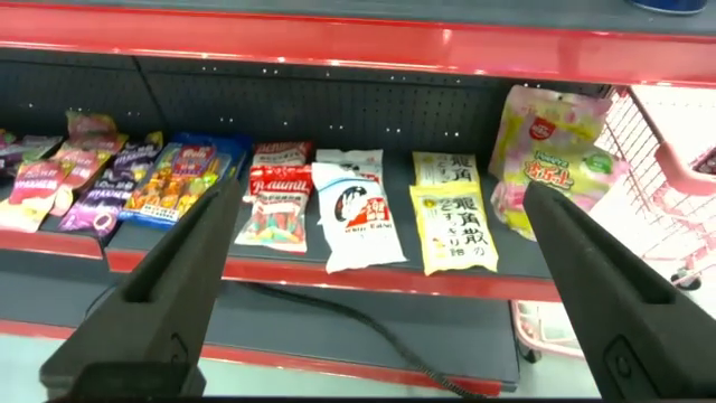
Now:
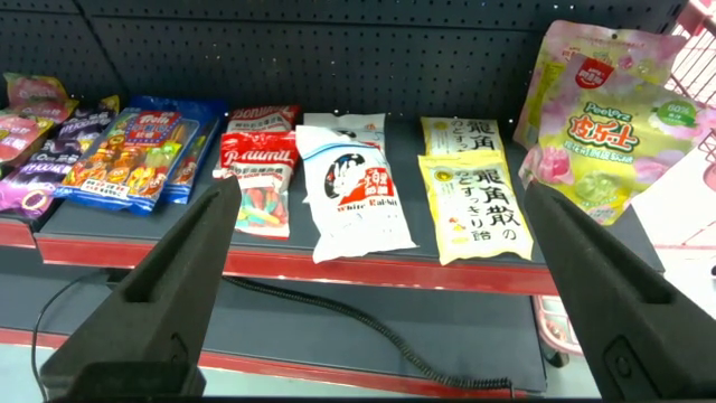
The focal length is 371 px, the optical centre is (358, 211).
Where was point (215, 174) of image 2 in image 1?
[245, 199]
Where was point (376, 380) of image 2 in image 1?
[374, 371]
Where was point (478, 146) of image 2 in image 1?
[458, 177]
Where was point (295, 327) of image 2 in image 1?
[305, 326]
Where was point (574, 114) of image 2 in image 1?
[528, 159]
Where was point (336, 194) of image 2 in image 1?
[343, 218]
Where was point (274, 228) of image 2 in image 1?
[294, 245]
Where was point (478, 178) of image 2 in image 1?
[456, 205]
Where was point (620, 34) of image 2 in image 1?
[564, 96]
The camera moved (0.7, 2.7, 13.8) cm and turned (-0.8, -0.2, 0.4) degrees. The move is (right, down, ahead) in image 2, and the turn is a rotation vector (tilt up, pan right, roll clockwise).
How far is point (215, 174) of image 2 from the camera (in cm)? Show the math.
In image 1: (245, 199)
Lens distortion: small
Without the rotation = (245, 199) rotated by (0.8, 0.2, -0.4) degrees = (246, 195)
Parallax in x = 246 - 215 = 31 px
Pixels from centre = 246 - 358 = -112 px
Depth = (focal length * move right - pixels from centre * move ahead) / parallax = (371 * 0.7 - (-112) * 13.8) / 31 = (259.7 - (-1545.6)) / 31 = 1805.3 / 31 = 58.2 cm
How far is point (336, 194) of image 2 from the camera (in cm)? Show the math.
In image 1: (343, 218)
Lens distortion: small
Without the rotation = (343, 218) rotated by (0.8, 0.2, -0.4) degrees = (344, 213)
Parallax in y = 213 - 194 = 19 px
Pixels from centre = 213 - 211 = 2 px
Depth = (focal length * move down - pixels from centre * move ahead) / parallax = (371 * 2.7 - 2 * 13.8) / 19 = (1001.7 - 27.6) / 19 = 974.1 / 19 = 51.3 cm
